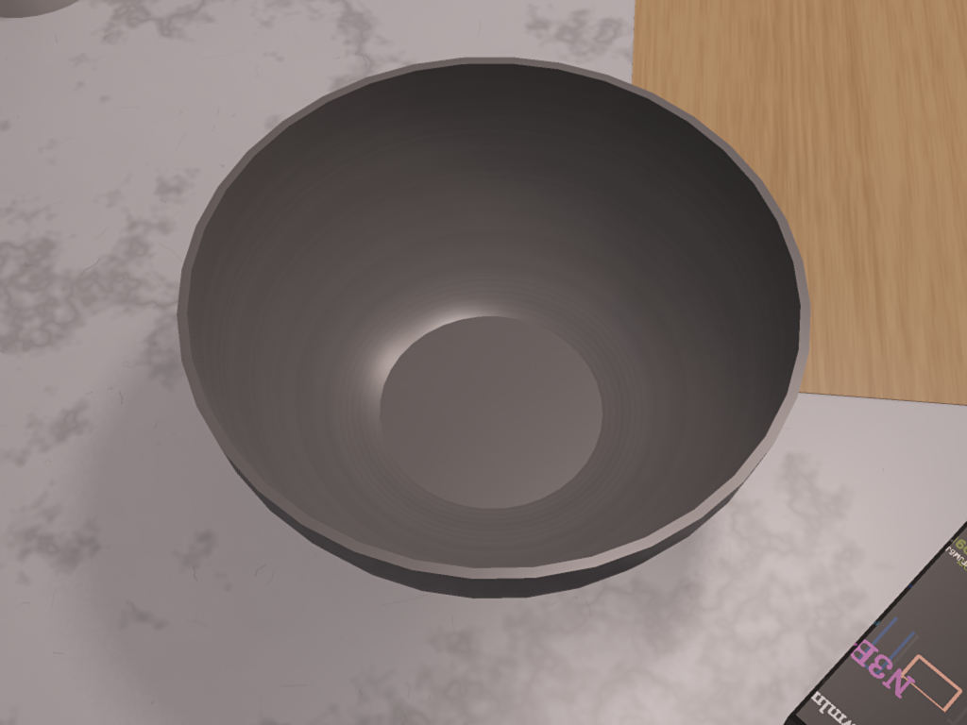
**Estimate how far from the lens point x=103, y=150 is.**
Roughly 21.8 inches from the viewpoint.

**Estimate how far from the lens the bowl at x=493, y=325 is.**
Roughly 19.9 inches from the viewpoint.

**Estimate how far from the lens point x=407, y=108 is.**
Roughly 19.1 inches from the viewpoint.

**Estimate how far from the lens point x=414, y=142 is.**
Roughly 19.4 inches from the viewpoint.

